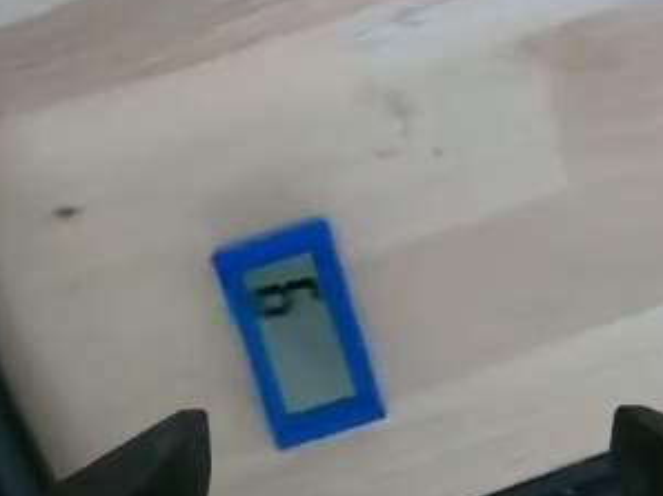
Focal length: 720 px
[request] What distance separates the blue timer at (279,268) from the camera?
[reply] 205 mm or so.
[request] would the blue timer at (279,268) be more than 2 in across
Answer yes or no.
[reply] No.
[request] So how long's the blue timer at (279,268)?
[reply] I'd guess 62 mm.
